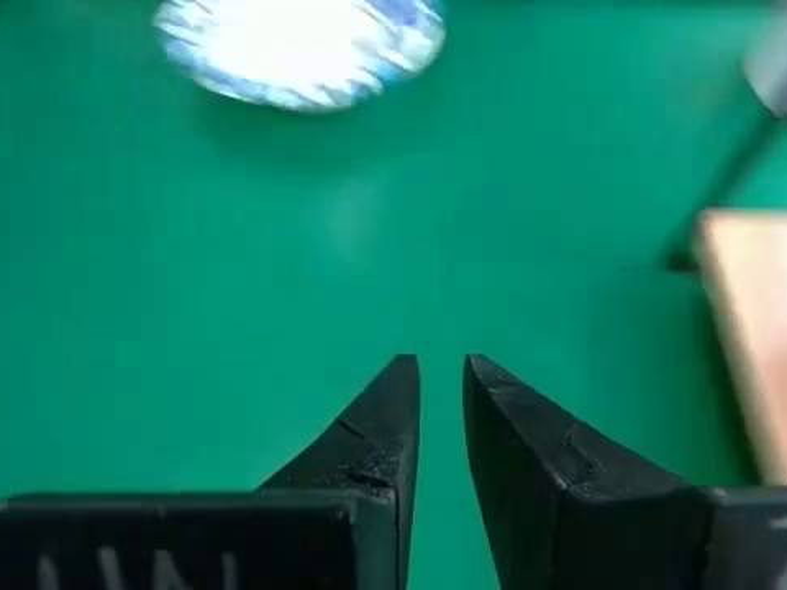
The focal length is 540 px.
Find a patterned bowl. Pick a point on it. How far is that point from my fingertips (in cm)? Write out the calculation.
Where the fingertips would meet: at (451, 386), depth ~ 10.9 cm
Patterned bowl: at (256, 40), depth ~ 39.3 cm
Ahead = object depth - fingertip depth = 39.3 - 10.9 = 28.4 cm
Right of the fingertips ~ -11.6 cm
Down from the fingertips ~ -20.7 cm
Total distance = sqrt(ahead**2 + right**2 + down**2) = sqrt(28.4**2 + (-11.6)**2 + (-20.7)**2) = 37.0 cm
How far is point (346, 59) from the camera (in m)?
0.371
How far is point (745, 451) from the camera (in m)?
0.253
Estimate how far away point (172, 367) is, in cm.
27.5
